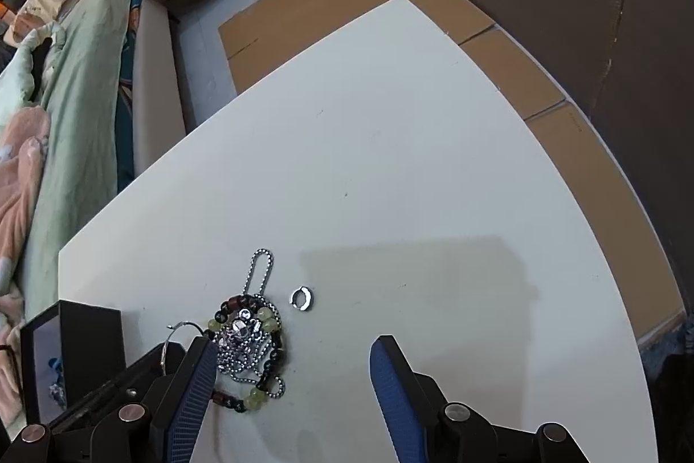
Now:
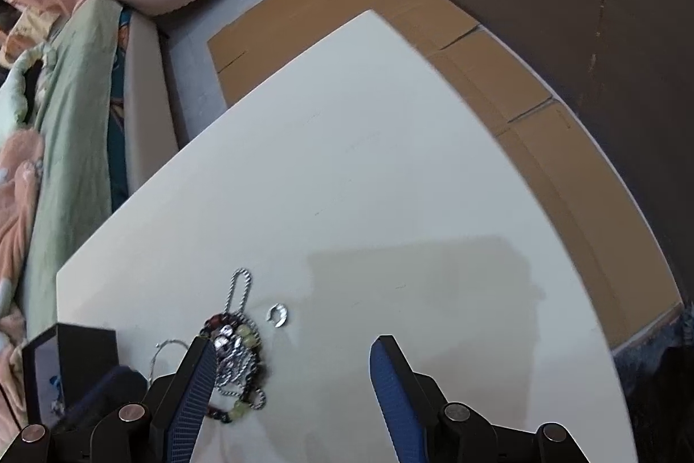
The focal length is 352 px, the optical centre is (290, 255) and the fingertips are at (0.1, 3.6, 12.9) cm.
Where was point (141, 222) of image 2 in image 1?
[147, 204]
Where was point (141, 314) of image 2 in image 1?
[148, 297]
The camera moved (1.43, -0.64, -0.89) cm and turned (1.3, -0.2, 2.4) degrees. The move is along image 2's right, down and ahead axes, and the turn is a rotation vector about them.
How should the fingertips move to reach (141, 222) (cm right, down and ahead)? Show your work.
Same point in image 1: (147, 204)
Lens distortion: too large to triangulate
Depth ≈ 28.5 cm
Right of the camera ≈ -12.9 cm
Down from the camera ≈ -2.9 cm
Offset = (right, down, depth) - fingertips = (-12.9, -2.9, 28.5) - (0.1, 3.6, 12.9) = (-13.0, -6.5, 15.6) cm
If I closed now, would that point be between the fingertips? no
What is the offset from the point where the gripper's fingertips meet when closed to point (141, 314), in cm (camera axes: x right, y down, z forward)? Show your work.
Same point in image 1: (148, 297)
Lens distortion: too large to triangulate
Depth ≈ 25.9 cm
Right of the camera ≈ -11.8 cm
Down from the camera ≈ 4.6 cm
Offset = (right, down, depth) - fingertips = (-11.8, 4.6, 25.9) - (0.1, 3.6, 12.9) = (-11.9, 1.0, 13.0) cm
If I closed now, would that point be between the fingertips? no
